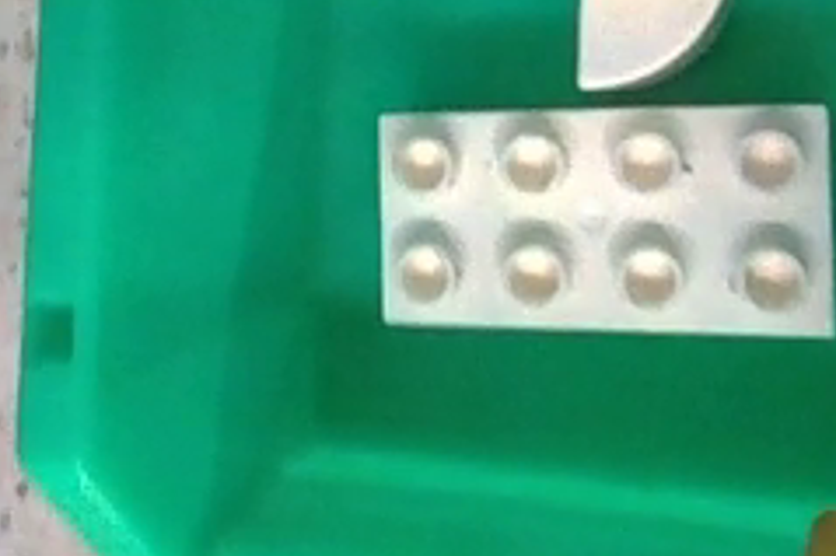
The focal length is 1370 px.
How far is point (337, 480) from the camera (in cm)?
21.7
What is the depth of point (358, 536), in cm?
19.5
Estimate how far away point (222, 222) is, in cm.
19.3
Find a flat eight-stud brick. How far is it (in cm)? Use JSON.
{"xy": [606, 222], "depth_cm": 19.4}
